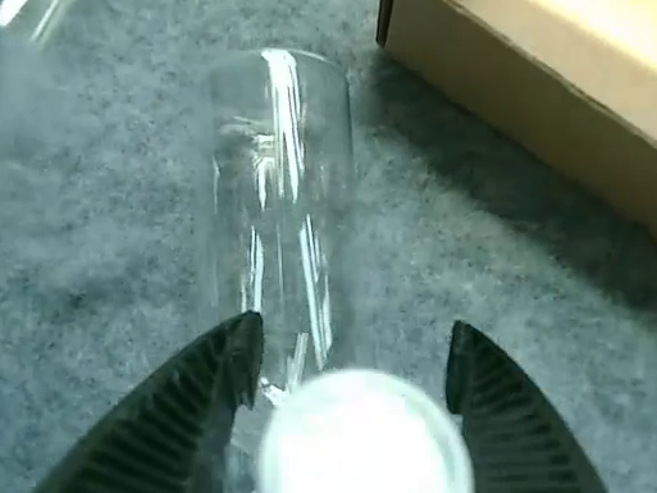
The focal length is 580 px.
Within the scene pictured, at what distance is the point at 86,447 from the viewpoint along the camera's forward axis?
83 mm

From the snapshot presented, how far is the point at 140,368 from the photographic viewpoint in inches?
6.11

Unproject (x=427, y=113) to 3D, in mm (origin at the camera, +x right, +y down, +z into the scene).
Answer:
(29, -39, 170)

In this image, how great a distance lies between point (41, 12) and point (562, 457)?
0.18m

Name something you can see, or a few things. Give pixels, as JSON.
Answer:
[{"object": "clear white-capped plastic bottle", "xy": [277, 179]}]

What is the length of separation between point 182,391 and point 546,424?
2.38 inches

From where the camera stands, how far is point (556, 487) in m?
0.08

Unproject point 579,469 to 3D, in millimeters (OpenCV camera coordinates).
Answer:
(36, 32, 85)

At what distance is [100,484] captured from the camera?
78 mm

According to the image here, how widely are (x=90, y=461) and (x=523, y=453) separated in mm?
63

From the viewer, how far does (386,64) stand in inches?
6.80

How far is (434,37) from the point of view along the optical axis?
0.16 m

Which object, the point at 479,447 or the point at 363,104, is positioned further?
the point at 363,104

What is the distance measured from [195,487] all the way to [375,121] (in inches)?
4.50

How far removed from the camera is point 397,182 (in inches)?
6.52

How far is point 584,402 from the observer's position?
157 mm

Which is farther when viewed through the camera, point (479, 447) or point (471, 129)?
point (471, 129)
